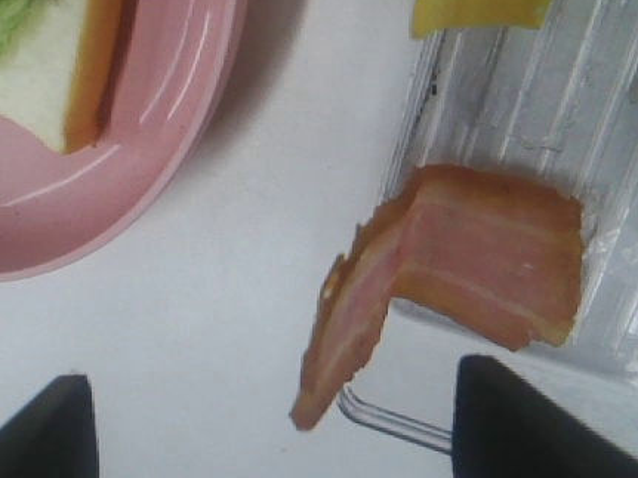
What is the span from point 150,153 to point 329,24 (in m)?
0.066

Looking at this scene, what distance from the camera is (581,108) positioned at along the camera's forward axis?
0.205m

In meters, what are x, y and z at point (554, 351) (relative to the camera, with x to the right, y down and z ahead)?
(0.070, 0.033, 0.229)

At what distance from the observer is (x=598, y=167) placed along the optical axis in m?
0.209

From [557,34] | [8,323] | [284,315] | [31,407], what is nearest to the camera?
[31,407]

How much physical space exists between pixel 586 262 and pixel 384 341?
0.064m

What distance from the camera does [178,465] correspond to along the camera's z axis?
0.274 m

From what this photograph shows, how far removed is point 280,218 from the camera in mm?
234

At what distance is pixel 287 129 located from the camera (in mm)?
224

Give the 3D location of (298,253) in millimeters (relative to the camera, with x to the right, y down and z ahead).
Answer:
(-7, 5, 236)

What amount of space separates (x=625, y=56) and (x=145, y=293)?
163mm

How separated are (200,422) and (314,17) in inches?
5.77

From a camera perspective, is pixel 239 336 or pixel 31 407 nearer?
pixel 31 407

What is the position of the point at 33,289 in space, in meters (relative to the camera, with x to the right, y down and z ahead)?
(-0.104, 0.018, 0.262)

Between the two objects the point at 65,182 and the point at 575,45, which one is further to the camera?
the point at 65,182

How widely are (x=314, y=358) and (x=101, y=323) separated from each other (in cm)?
14.7

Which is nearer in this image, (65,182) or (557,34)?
(557,34)

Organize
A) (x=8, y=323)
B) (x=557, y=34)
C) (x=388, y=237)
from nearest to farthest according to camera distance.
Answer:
(x=388, y=237) → (x=557, y=34) → (x=8, y=323)

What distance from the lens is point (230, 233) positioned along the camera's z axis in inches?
9.41

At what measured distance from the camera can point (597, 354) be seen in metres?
0.227

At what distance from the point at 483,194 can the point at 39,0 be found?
133 mm

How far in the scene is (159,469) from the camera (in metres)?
0.277

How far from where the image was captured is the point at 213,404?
262mm
